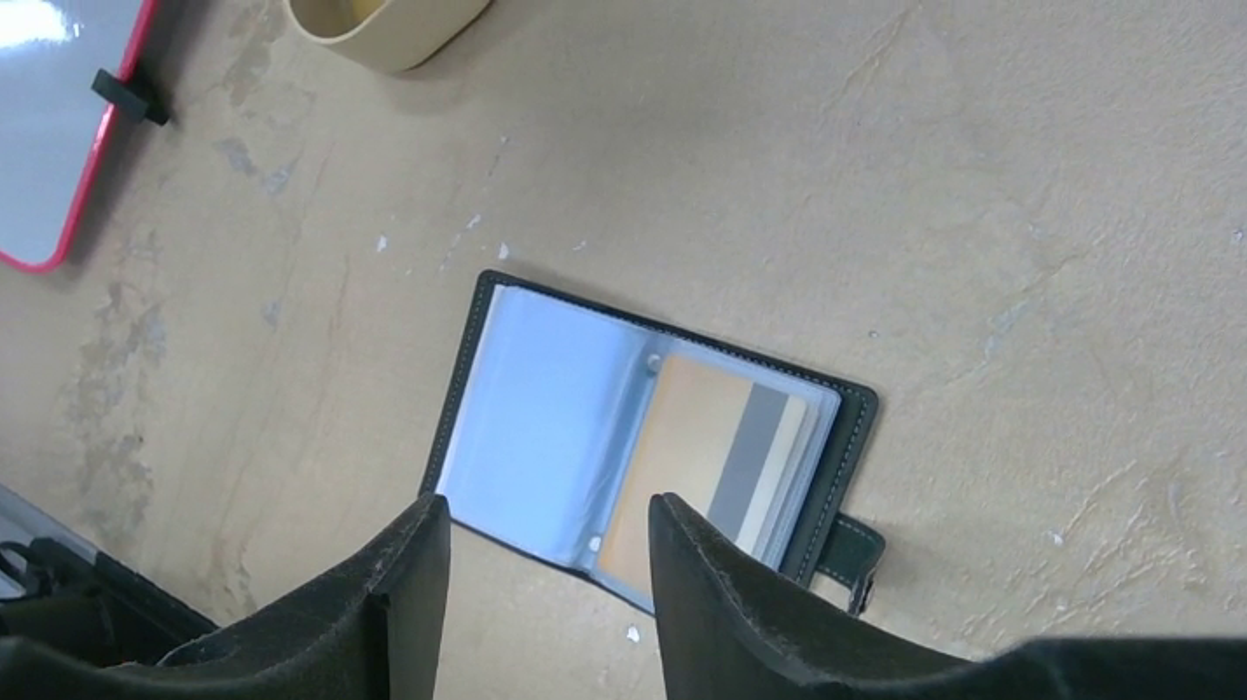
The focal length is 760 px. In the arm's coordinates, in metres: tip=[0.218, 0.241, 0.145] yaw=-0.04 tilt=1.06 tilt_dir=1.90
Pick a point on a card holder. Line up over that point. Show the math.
Card holder: pixel (610, 409)
Spot straight below the gripper: (747, 493)
Gap right in the picture ~ -0.050 m
Gap up in the picture ~ 0.030 m
Picture right, in the arm's axes = (cos(yaw), sin(yaw)) = (cos(-0.04), sin(-0.04)) = (0.999, -0.040)
Picture up, in the arm's axes = (-sin(yaw), cos(yaw)) = (0.040, 0.999)
Move = gap right * picture right + gap up * picture up = -0.050 * (0.999, -0.040) + 0.030 * (0.040, 0.999) = (-0.049, 0.032) m
Target = tip + move = (0.218, 0.241) + (-0.049, 0.032) = (0.169, 0.273) m
Distance to move = sqrt((-0.049)**2 + 0.032**2) = 0.059 m
Already lined up (within 0.02 m)? 0.059 >= 0.02, so no
